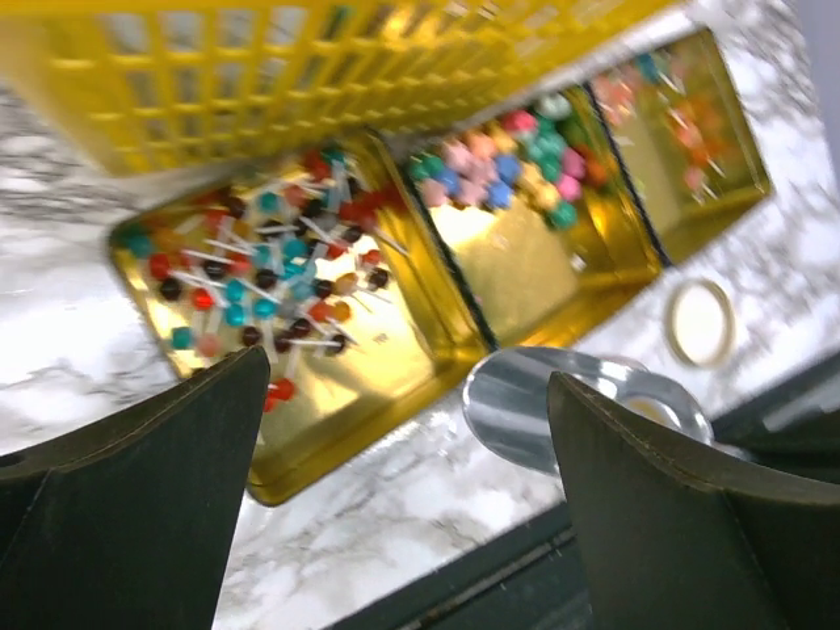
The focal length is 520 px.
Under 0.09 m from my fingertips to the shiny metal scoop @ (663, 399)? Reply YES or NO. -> NO
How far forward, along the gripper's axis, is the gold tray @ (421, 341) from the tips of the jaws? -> ~0.146 m
